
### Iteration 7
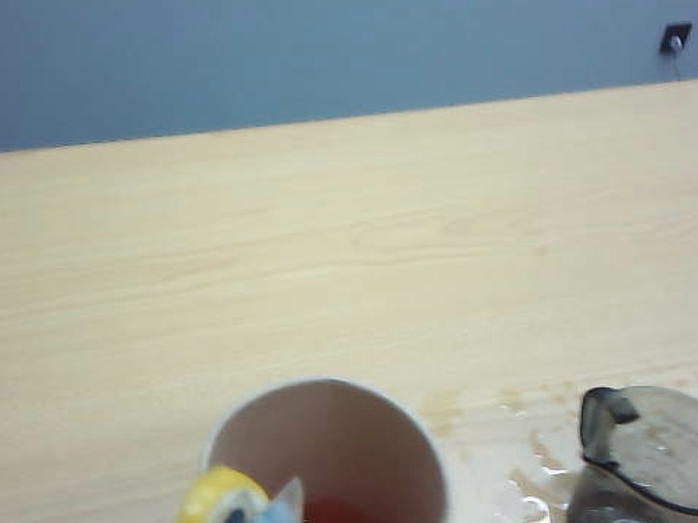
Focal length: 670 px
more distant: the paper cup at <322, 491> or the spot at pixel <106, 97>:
spot at pixel <106, 97>

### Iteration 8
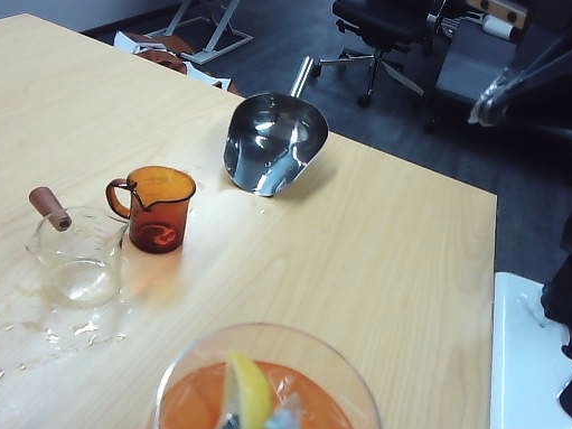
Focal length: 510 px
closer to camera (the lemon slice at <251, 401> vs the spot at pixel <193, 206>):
lemon slice at <251, 401>
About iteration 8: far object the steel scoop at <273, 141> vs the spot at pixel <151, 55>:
spot at pixel <151, 55>
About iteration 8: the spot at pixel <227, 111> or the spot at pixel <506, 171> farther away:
spot at pixel <506, 171>
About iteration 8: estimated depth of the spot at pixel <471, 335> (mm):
474
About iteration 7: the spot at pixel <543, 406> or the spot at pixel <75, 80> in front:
spot at pixel <543, 406>
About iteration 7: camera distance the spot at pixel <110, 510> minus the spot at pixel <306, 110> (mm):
-1288
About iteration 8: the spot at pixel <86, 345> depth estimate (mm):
376
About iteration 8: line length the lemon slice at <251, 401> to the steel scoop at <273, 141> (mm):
577
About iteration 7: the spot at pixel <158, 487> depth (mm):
293
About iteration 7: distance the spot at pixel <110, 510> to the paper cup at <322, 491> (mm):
101
